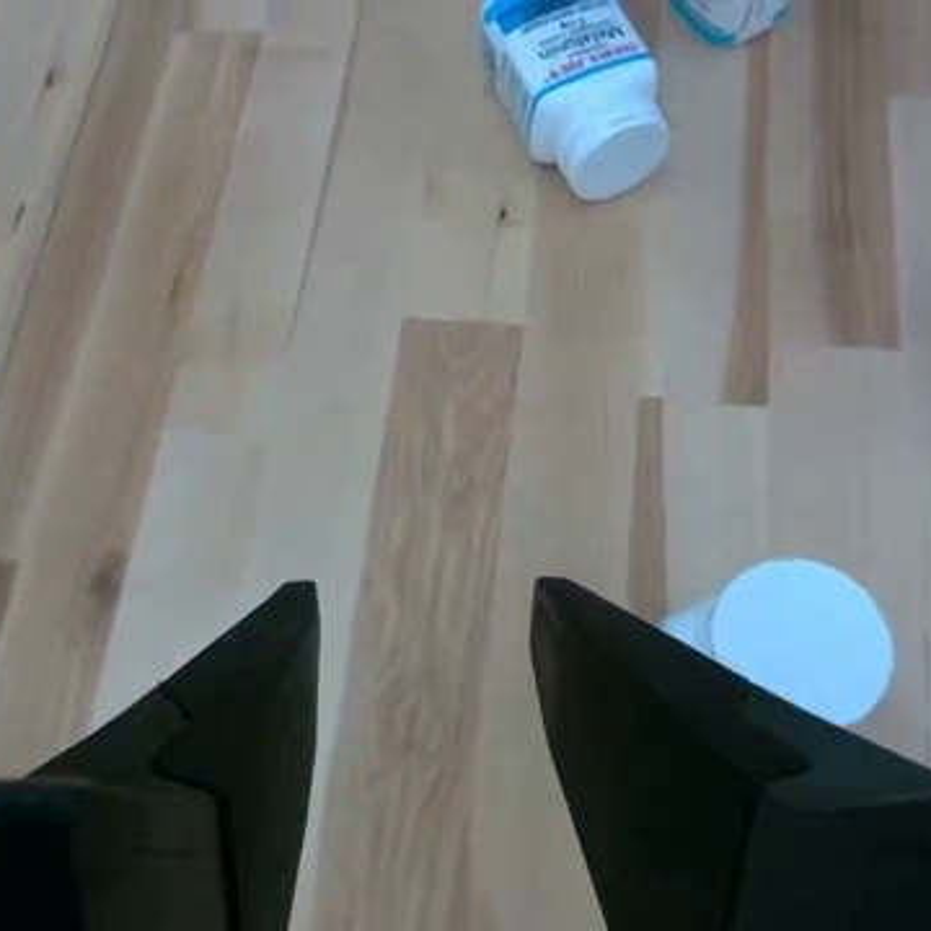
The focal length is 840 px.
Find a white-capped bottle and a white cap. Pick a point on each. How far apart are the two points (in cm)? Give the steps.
White-capped bottle: pixel (565, 53), depth ≈ 31.0 cm
White cap: pixel (616, 138), depth ≈ 30.2 cm
Difference in the image plane ≈ 3.9 cm
Depth difference = 31.0 - 30.2 = 0.8 cm
Straight-line distance = √(difference in the image plane² + depth difference²) = √(3.9² + 0.8²) = 4.0 cm
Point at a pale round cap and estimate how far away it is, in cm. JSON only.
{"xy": [795, 629], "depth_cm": 19.1}
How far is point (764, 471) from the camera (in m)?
0.286
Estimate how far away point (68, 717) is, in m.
0.297
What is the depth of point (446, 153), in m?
0.351
